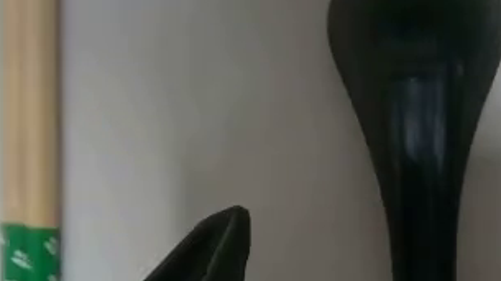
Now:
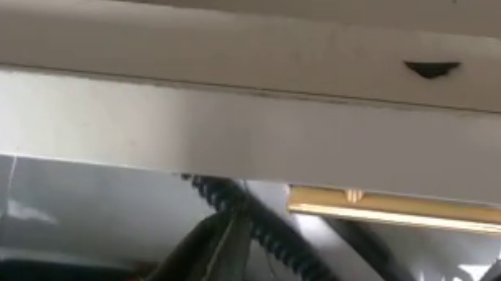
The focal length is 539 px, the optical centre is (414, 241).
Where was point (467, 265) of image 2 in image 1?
out of view
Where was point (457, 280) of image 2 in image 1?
out of view
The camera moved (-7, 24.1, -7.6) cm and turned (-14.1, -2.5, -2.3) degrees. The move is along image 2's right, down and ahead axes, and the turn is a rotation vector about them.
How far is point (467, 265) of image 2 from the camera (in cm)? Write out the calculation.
Match in image 1: out of view, so can't triangulate
Depth by eye ≈ 73.1 cm
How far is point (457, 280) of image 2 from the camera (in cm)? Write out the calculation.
Match in image 1: out of view, so can't triangulate
Depth by eye ≈ 74.1 cm
